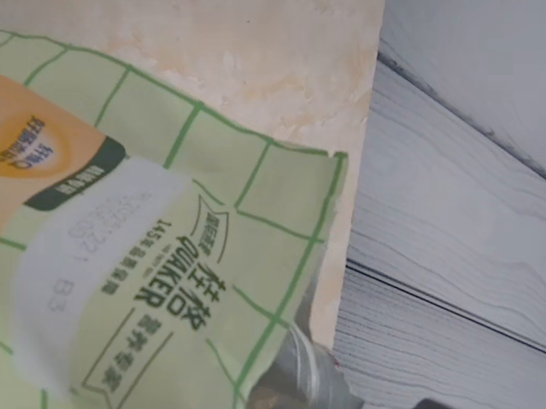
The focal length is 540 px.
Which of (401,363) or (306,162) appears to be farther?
(401,363)

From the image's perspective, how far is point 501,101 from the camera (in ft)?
1.88

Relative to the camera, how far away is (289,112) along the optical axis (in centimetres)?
47.7

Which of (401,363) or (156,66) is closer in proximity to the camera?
(156,66)

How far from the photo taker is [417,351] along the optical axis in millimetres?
619

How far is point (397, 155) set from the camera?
60.5 cm

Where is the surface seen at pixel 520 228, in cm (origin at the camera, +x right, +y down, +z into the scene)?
(23.3, 2.3, 58.1)

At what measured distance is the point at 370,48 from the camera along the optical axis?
0.57m

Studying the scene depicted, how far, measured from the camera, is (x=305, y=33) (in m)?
0.48

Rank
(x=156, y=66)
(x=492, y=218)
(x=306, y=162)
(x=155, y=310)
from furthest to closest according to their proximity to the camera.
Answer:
(x=492, y=218), (x=156, y=66), (x=306, y=162), (x=155, y=310)

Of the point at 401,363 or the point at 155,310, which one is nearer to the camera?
the point at 155,310

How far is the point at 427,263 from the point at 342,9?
261 millimetres

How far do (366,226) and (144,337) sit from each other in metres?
0.53

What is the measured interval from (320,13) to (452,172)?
0.696ft

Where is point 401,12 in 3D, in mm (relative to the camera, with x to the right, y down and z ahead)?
(124, -182, 590)

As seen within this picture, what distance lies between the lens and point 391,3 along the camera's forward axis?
59.1 cm

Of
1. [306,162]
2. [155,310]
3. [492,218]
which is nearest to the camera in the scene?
[155,310]

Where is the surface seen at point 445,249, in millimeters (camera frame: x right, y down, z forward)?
(172, 46, 602)

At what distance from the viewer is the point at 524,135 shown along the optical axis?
1.877ft

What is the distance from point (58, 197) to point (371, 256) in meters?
0.53

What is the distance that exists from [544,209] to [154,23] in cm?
41.9

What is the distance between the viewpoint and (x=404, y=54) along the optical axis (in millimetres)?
594

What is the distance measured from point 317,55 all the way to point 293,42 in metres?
0.04
